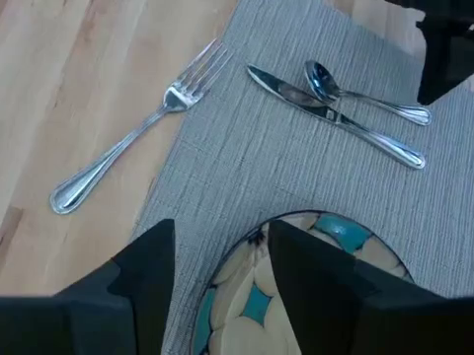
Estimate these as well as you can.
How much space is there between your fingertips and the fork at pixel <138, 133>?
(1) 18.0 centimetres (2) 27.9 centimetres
1
